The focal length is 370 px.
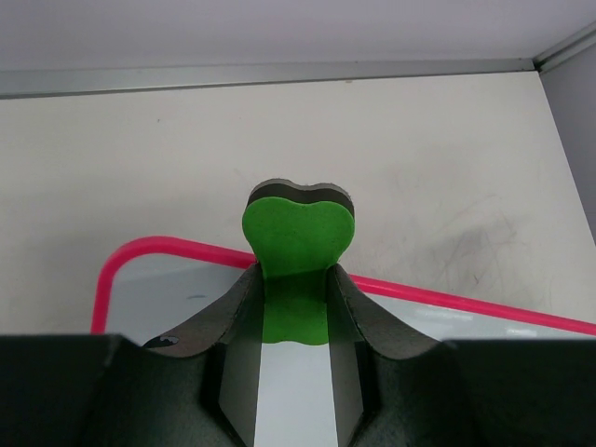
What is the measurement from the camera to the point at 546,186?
579 mm

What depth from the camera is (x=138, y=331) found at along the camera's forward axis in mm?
165

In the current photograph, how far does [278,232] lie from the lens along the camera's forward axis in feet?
0.425

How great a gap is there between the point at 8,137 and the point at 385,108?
0.395 metres

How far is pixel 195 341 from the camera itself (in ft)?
0.238

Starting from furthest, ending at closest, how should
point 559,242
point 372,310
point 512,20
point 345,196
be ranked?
point 559,242
point 512,20
point 345,196
point 372,310

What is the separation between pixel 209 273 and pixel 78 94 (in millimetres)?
274

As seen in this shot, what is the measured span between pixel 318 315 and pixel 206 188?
23.8 centimetres

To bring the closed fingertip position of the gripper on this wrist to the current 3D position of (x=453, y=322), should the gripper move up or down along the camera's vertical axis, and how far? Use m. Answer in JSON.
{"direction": "down", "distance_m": 0.036}

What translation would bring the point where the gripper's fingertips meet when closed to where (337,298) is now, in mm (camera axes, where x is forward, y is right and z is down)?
(-43, 13, 3)

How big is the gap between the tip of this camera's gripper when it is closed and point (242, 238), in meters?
0.215

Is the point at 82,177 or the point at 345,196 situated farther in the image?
the point at 82,177

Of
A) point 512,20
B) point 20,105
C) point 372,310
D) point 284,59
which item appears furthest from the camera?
point 512,20

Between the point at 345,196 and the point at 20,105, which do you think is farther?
the point at 20,105

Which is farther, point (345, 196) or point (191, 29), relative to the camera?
point (191, 29)

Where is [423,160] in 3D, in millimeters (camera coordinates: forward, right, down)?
(478, 161, -90)

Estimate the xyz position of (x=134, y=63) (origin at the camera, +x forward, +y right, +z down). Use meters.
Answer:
(0.342, -0.157, -0.156)

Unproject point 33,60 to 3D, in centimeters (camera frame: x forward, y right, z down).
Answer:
(29.6, -21.9, -13.8)

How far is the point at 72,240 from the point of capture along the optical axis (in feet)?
0.983

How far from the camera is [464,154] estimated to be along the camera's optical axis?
1.678 feet

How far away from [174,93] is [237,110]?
64mm

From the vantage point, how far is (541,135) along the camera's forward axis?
598 mm

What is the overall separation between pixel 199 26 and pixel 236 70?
8.1 centimetres

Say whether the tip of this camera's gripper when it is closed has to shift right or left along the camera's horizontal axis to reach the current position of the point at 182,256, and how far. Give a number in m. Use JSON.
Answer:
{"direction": "left", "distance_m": 0.048}

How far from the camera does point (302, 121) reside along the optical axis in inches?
16.25

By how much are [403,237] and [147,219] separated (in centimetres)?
28.8

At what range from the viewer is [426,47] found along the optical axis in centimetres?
48.0
